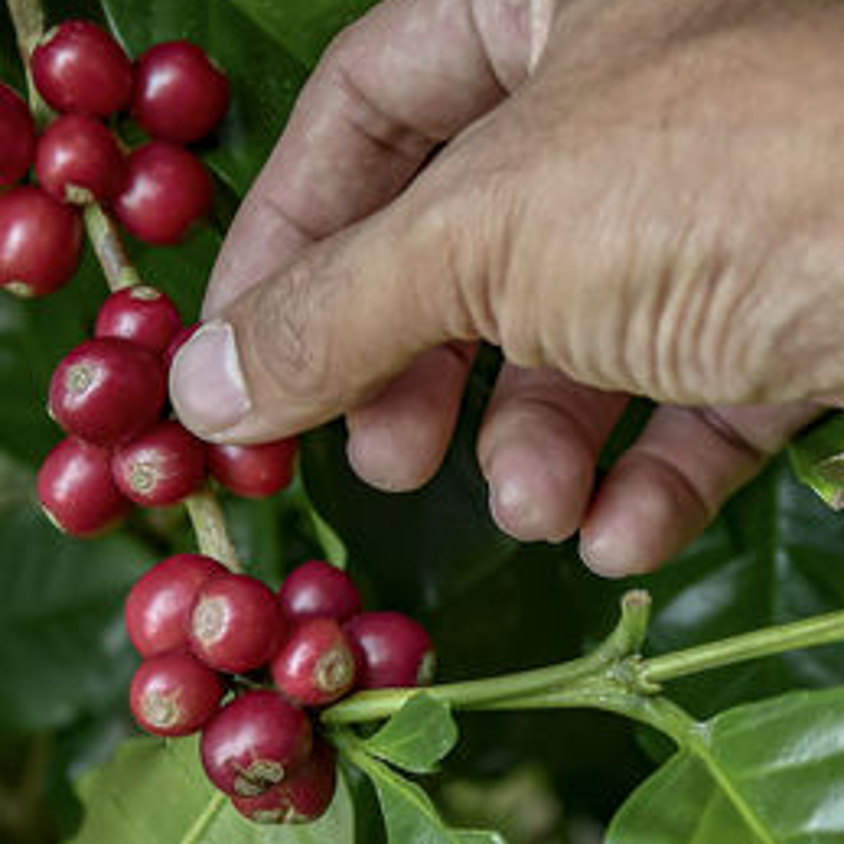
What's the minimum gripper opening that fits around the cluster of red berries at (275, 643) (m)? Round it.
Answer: Approximately 0.04 m
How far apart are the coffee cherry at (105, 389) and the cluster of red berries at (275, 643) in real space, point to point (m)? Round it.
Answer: Approximately 0.04 m
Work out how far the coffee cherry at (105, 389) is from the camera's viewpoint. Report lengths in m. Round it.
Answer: Approximately 0.32 m
